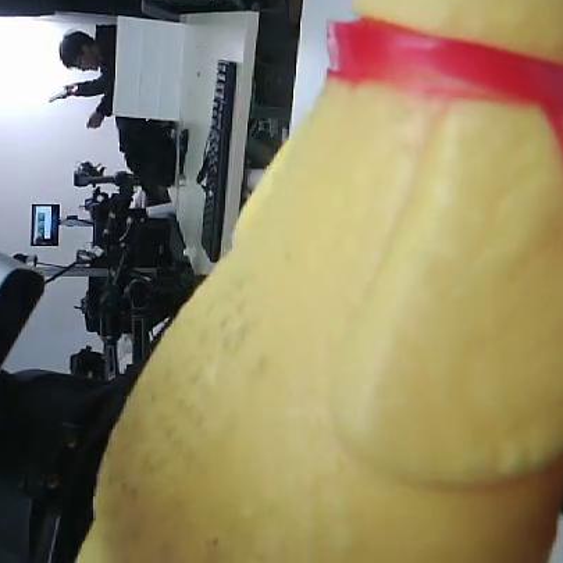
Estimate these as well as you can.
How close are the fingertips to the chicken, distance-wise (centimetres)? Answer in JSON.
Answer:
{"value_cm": 4.7}
